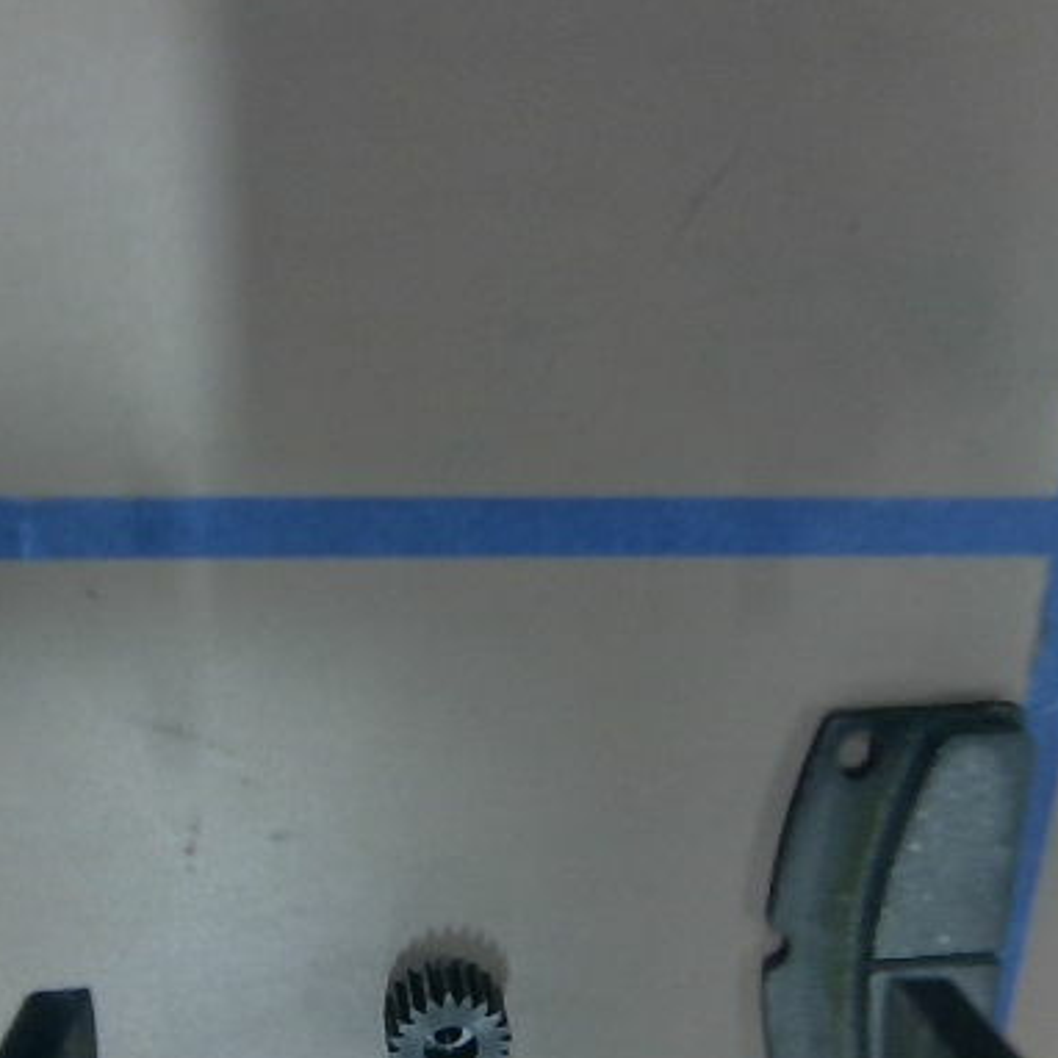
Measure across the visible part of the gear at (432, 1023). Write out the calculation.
Actual span: about 2.1 cm
Endpoints: (386, 1023), (508, 1023)
Span in the image = 508 - 386 = 122 px
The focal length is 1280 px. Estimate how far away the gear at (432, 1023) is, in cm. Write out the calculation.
Depth = focal length * actual span / span in the image = 1280 * 2.1 / 122 = 22.0 cm
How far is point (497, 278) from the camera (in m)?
0.192
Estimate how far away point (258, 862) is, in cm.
21.9
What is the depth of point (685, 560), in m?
0.208
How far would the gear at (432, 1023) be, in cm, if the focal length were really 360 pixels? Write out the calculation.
Depth = focal length * actual span / span in the image = 360 * 2.1 / 122 = 6.2 cm
